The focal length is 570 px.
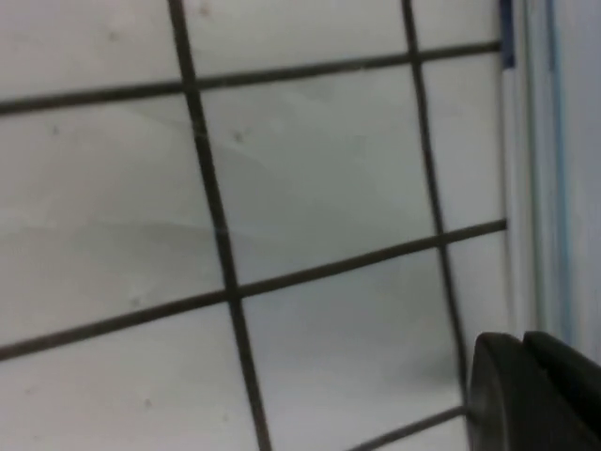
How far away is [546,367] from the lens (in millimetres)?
94

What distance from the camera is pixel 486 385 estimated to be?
104 millimetres

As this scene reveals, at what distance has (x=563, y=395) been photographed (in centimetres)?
8.7

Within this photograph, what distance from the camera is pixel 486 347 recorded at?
0.106m

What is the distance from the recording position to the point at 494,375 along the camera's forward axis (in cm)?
9.8

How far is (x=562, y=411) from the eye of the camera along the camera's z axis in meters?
0.081

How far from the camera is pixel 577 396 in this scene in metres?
0.087

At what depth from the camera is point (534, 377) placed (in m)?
0.090
